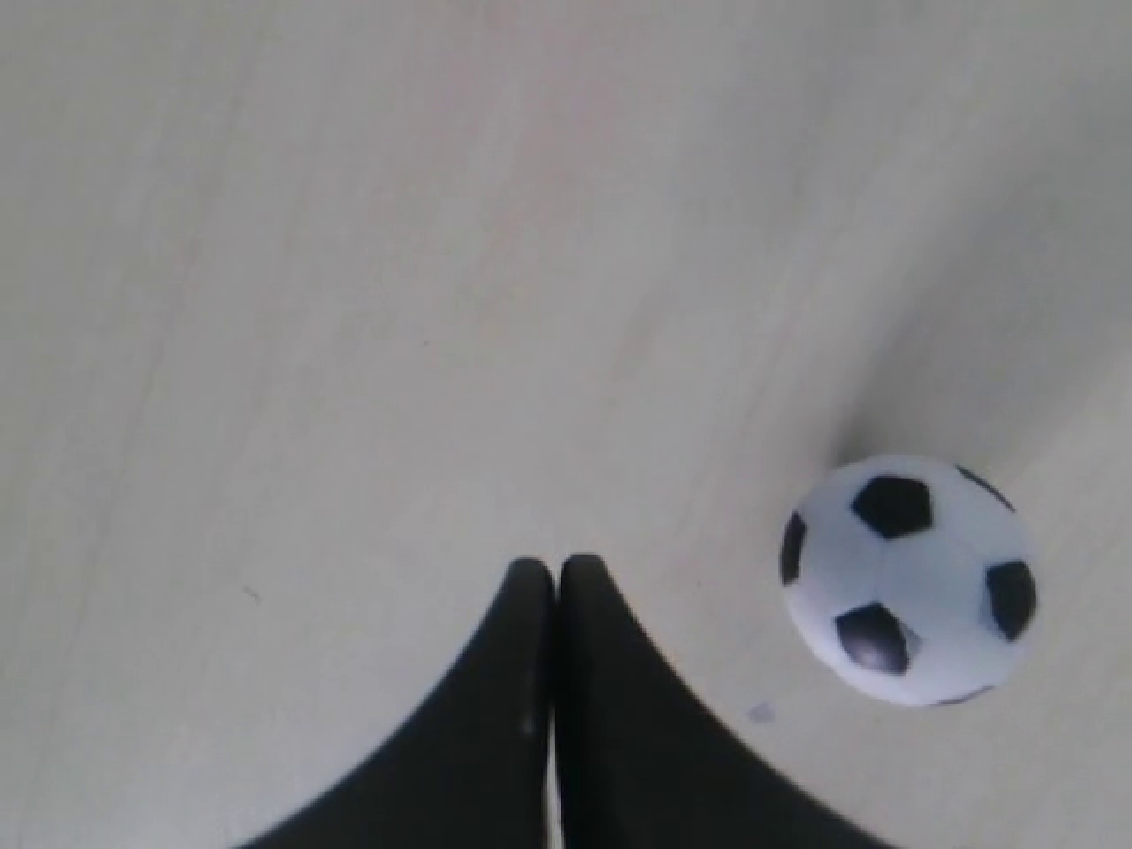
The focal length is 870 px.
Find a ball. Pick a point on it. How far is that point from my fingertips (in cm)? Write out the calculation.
Where the fingertips would meet: pixel (559, 620), depth ≈ 12.0 cm
Ball: pixel (906, 552), depth ≈ 11.8 cm
Ahead = object depth − fingertip depth = 11.8 − 12.0 = -0.2 cm
Right of the fingertips ≈ 4.7 cm
Down from the fingertips ≈ -1.0 cm
Straight-line distance = √(ahead² + right² + down²) = √((-0.2)² + 4.7² + (-1.0)²) = 4.8 cm
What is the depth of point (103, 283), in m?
0.142
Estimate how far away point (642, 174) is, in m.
0.133
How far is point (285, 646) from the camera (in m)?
0.161
